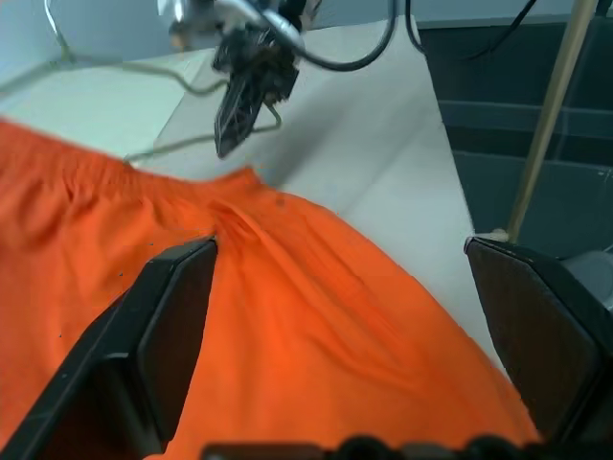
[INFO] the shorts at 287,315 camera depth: 27 cm.
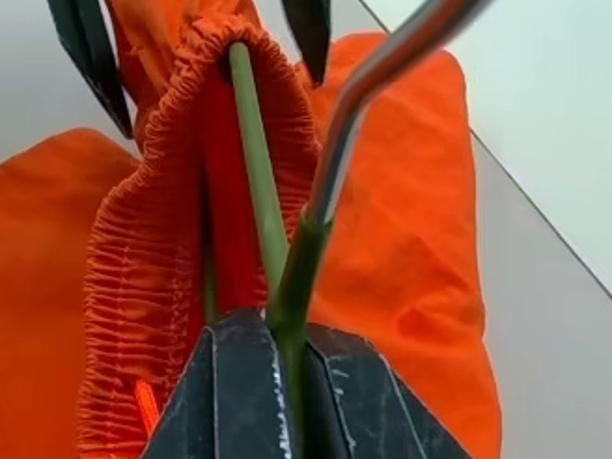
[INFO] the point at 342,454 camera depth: 7 cm.
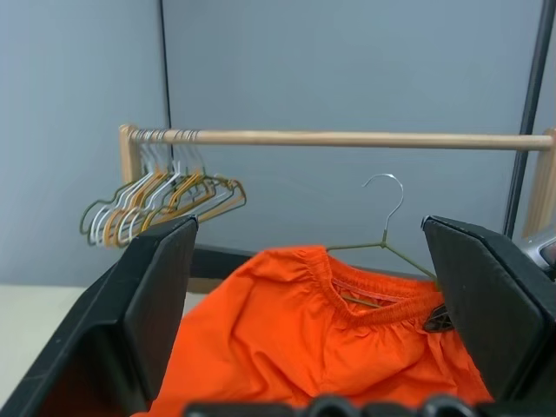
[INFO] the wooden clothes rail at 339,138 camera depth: 61 cm.
